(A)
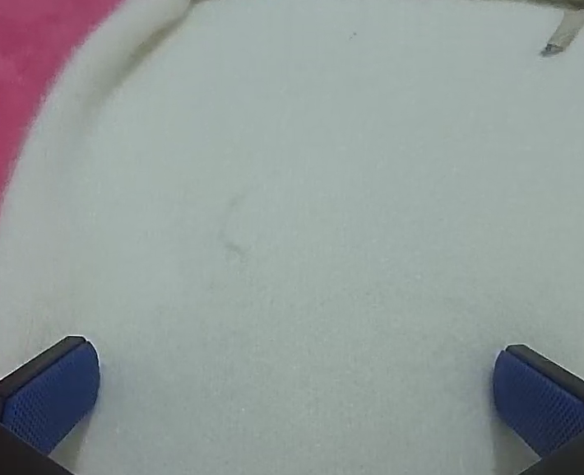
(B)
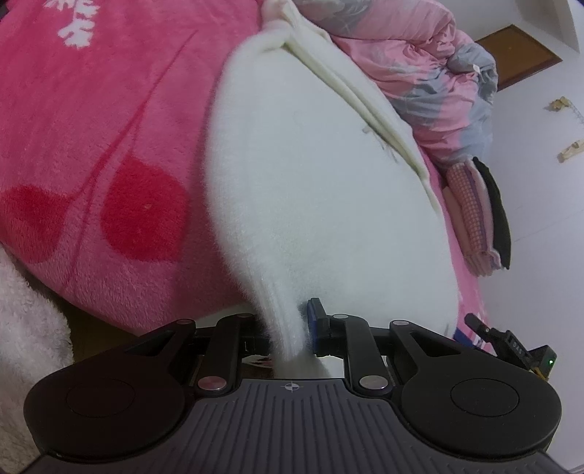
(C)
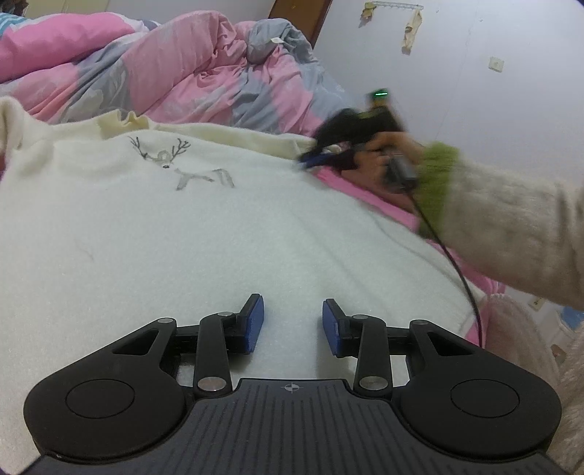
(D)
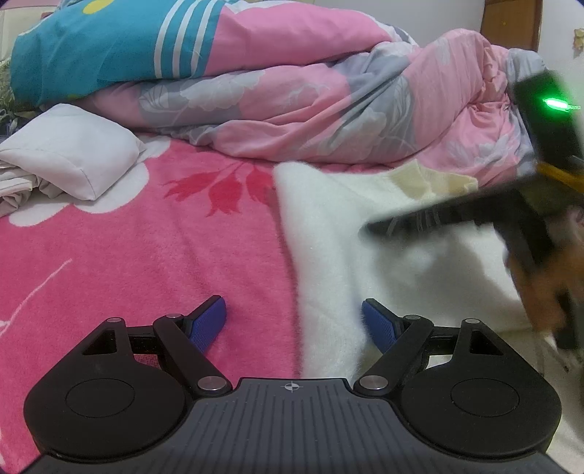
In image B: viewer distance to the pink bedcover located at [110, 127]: 10.2 centimeters.
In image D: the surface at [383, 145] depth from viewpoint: 35.1 centimeters.
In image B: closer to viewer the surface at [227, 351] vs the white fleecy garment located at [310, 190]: The surface at [227, 351].
